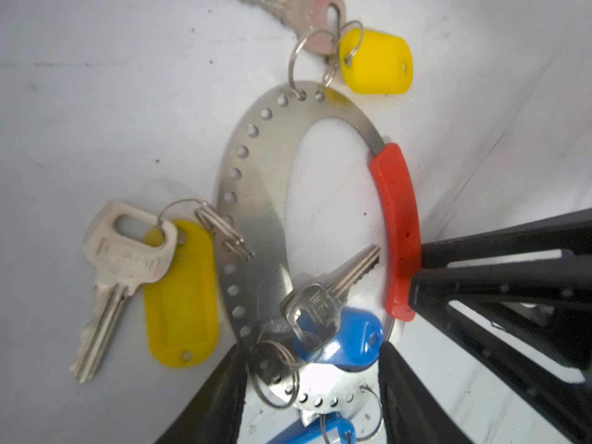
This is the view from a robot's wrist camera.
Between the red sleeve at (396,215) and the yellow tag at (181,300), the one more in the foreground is the yellow tag.
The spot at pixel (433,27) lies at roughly 117 mm from the camera.
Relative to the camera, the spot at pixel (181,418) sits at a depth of 65 mm.
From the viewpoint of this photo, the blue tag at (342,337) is 108 mm away.
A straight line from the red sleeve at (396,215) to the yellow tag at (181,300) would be 94 mm long.
